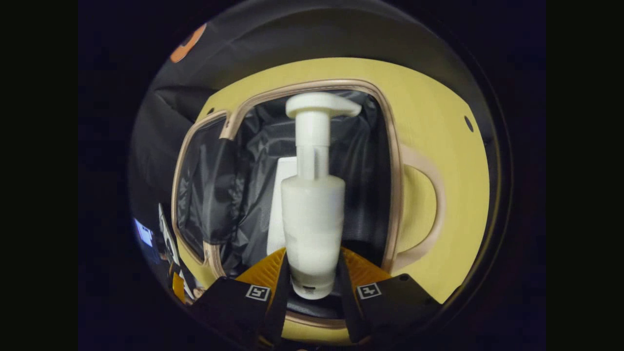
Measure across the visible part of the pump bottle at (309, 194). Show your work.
Actual span: about 3.9 cm
Opposite edges: (281, 190), (344, 200)
Apparent span = sqrt((344 - 281)^2 + (200 - 190)^2) = 64 px
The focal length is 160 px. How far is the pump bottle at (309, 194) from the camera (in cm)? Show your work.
Distance from the camera = focal length * actual span / apparent span = 160 * 3.9 / 64 = 9.8 cm
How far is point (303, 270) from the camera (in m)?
0.104
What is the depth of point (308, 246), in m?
0.097
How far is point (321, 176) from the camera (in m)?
0.092
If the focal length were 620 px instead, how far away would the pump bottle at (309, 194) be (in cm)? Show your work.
Distance from the camera = focal length * actual span / apparent span = 620 * 3.9 / 64 = 37.8 cm
